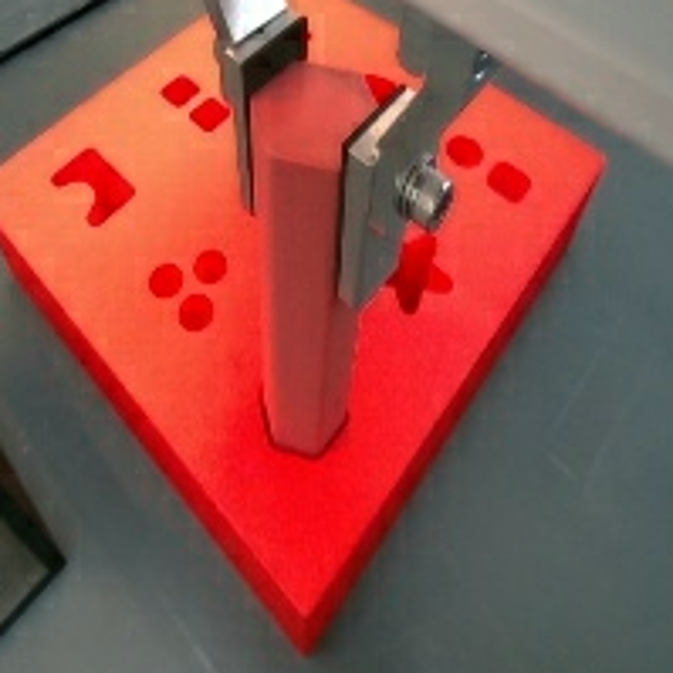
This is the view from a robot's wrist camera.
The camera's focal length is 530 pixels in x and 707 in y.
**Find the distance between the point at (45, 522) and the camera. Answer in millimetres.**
222 mm

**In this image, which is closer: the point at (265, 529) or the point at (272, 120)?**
The point at (272, 120)

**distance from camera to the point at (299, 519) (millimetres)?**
181 mm

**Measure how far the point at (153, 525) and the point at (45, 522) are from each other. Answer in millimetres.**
49 mm

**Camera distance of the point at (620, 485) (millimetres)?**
249 mm

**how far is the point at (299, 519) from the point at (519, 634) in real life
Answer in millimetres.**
101 mm

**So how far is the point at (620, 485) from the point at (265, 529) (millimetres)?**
168 mm

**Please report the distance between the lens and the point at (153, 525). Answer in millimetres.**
225 mm

